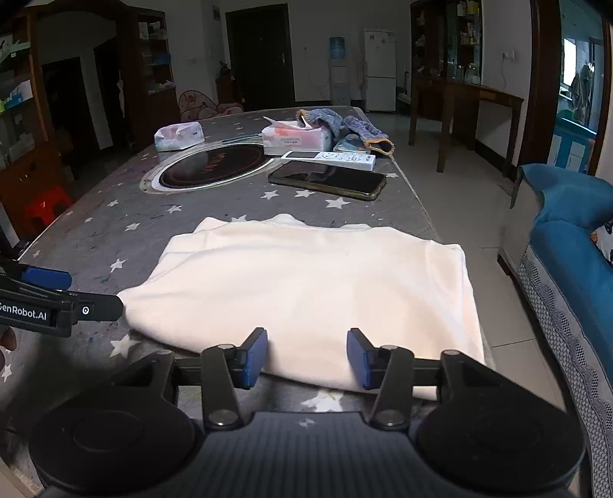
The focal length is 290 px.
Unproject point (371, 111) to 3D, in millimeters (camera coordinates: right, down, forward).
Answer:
(1037, -2461, 3990)

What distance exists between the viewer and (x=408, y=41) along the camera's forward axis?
10.797ft

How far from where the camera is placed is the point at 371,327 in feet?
0.592

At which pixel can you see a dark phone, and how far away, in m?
[328, 184], 0.368 m

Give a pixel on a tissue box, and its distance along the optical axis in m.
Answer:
(297, 140), 0.468 m

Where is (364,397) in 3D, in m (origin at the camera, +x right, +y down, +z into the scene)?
(0.036, 0.082, 0.161)

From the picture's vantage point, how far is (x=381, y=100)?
12.415 ft

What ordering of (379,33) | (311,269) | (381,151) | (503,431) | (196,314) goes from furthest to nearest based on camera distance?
(379,33)
(381,151)
(311,269)
(196,314)
(503,431)

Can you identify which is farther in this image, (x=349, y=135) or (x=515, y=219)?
(x=515, y=219)

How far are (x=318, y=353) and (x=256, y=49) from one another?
5036 millimetres

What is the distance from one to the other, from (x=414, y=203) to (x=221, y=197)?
0.869 feet

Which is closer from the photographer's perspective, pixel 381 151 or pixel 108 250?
pixel 108 250

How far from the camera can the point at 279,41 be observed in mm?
3551

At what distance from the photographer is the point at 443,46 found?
2.808m

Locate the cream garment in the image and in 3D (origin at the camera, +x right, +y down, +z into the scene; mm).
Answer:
(307, 284), at (1, 14, 216)

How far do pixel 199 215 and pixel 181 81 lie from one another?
4.273m

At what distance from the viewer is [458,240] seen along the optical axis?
1354 mm

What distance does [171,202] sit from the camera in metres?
0.392

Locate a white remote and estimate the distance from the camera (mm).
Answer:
(330, 159), 429 mm

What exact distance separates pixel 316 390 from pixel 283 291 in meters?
0.077

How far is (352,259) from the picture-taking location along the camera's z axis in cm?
23.4
